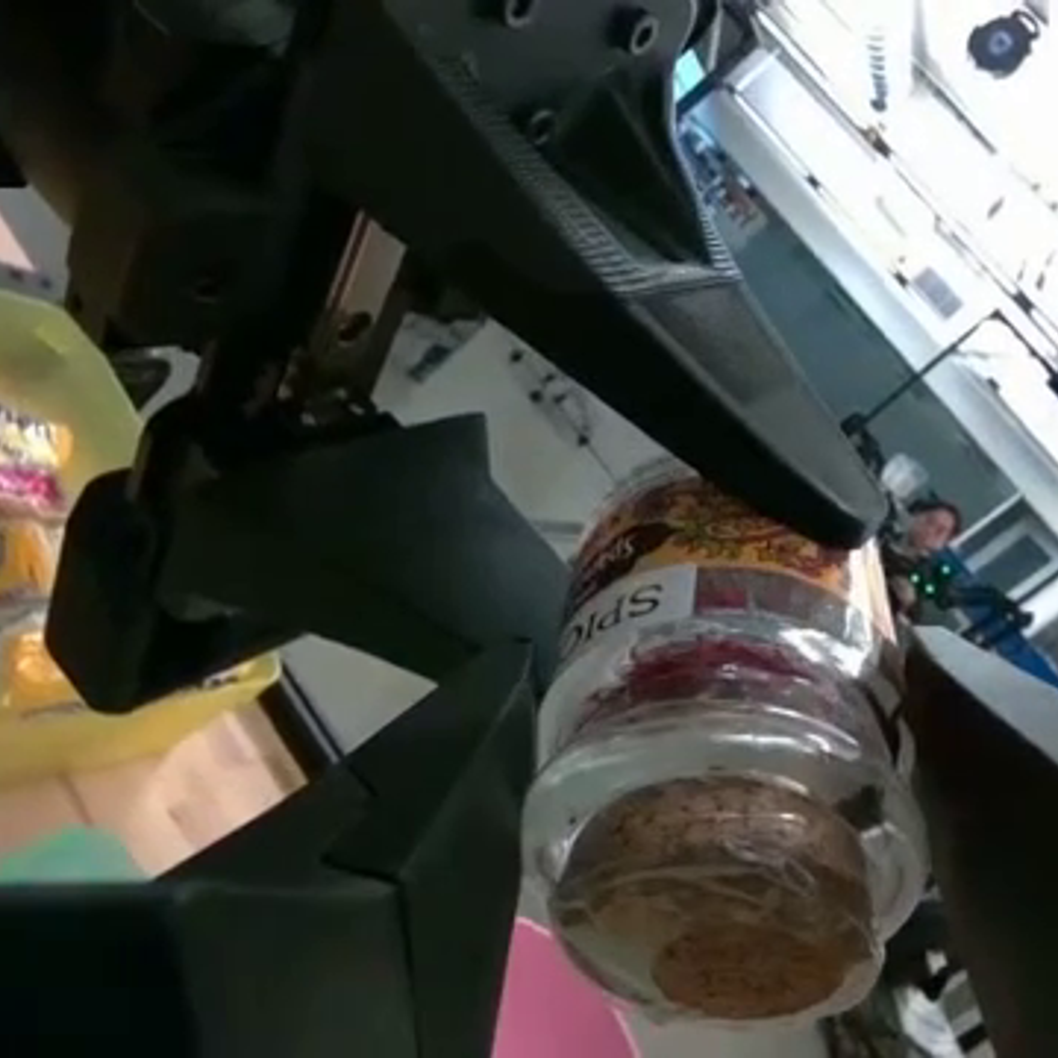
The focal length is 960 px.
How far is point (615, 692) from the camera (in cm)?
9.2
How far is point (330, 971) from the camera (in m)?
0.049
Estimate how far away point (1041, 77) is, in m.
3.977
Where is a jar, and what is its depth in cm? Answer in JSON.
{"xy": [718, 768], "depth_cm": 8.5}
